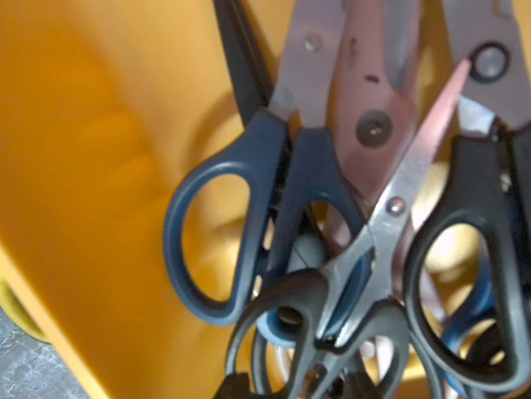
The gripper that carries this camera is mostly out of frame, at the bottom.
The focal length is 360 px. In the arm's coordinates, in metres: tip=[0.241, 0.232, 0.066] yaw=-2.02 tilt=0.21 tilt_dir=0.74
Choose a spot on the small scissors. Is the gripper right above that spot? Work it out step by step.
Small scissors: pixel (373, 243)
Where the gripper would land: (303, 352)
Gap right in the picture ≈ 0.019 m
Gap up in the picture ≈ 0.030 m
Picture right, in the arm's axes = (cos(yaw), sin(yaw)) = (cos(-2.02), sin(-2.02)) = (-0.434, -0.901)
Picture up, in the arm's axes = (-sin(yaw), cos(yaw)) = (0.901, -0.434)
Move = gap right × picture right + gap up × picture up = 0.019 × (-0.434, -0.901) + 0.030 × (0.901, -0.434) = (0.019, -0.030) m
Goal = tip + move = (0.241, 0.232) + (0.019, -0.030) = (0.260, 0.202) m
Length of the move = √(0.019² + (-0.030)²) = 0.036 m
Lined up (within 0.02 m)? 0.036 ≥ 0.02, so no
